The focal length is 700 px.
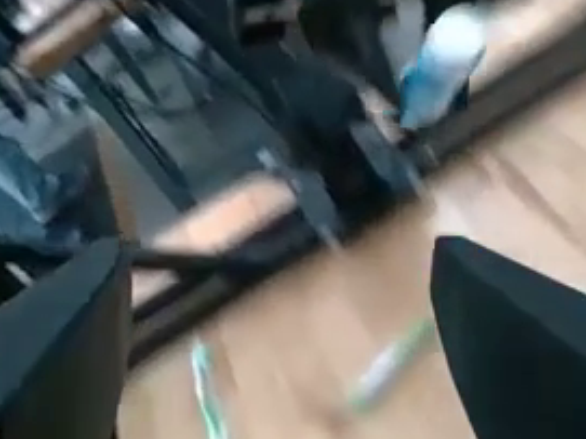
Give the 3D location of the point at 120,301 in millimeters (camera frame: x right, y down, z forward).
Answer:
(-23, 11, 93)

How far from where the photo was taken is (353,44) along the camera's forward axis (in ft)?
1.29

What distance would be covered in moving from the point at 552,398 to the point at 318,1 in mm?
326

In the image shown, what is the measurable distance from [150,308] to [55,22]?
1368 millimetres

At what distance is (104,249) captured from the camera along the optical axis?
9.4 cm

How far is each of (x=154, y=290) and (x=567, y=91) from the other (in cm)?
51.4

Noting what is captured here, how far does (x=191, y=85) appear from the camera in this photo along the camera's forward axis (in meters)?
2.62

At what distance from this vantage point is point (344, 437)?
2.028ft

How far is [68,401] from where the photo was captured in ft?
0.24

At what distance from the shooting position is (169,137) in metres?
2.44

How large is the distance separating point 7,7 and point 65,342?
2.30 meters

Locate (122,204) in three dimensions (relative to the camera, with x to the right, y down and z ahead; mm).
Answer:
(-658, -59, 2642)

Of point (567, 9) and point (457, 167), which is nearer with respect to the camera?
point (457, 167)

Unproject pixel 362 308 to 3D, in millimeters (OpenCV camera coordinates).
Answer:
(64, 84, 701)

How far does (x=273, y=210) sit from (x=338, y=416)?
0.28 m

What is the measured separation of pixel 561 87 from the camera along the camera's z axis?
770 mm

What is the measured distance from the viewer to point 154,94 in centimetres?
277.6

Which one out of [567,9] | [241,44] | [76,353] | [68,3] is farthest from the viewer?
[68,3]

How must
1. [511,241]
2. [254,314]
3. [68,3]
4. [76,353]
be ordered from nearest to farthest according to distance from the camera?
[76,353] → [511,241] → [254,314] → [68,3]

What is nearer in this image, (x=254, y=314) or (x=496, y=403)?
(x=496, y=403)

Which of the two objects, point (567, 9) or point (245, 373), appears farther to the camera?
point (567, 9)

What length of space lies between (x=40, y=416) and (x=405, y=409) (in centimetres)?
57.1

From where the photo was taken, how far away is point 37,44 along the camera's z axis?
1.87m
